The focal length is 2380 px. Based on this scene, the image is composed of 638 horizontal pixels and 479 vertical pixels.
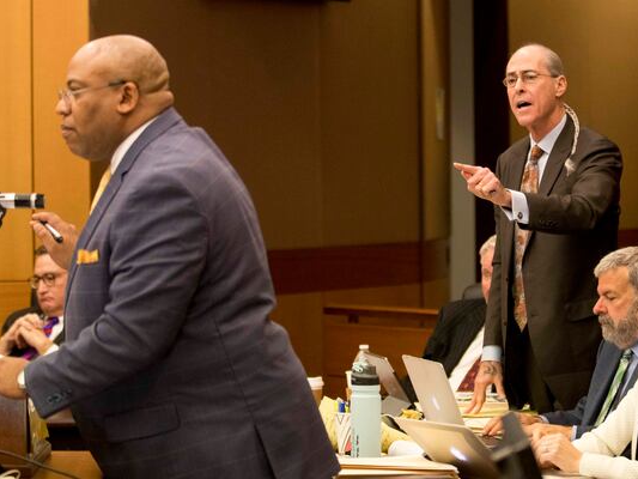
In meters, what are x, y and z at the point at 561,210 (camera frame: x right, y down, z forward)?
(0.70, -0.08, 6.84)

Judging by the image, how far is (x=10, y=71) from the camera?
10576mm

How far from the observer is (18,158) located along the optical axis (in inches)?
417

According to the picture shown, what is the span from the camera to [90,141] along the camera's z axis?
4.27 meters

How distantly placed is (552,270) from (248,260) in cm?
327

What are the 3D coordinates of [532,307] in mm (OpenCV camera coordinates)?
(654, 207, 7309)

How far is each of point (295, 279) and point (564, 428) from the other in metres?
9.32

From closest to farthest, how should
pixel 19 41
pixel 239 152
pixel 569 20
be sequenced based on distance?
pixel 19 41
pixel 239 152
pixel 569 20

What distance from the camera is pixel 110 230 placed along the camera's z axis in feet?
13.3

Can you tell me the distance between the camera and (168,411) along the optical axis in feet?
13.4

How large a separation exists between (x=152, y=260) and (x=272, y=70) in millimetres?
11379

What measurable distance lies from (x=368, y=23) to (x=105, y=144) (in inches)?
491

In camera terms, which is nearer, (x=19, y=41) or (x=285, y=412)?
(x=285, y=412)

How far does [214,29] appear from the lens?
14616 millimetres

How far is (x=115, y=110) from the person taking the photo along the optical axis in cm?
422

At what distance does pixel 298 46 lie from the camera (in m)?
15.5

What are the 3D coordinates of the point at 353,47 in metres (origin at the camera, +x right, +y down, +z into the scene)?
(0.24, -1.32, 16.41)

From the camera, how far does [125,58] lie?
4203mm

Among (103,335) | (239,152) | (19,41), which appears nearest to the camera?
(103,335)

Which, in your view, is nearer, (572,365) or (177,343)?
(177,343)

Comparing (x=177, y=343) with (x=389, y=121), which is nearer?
(x=177, y=343)

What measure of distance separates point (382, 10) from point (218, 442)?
512 inches

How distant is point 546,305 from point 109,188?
10.6 feet
